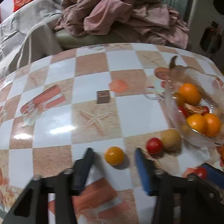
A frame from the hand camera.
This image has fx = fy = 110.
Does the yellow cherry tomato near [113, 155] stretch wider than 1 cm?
yes

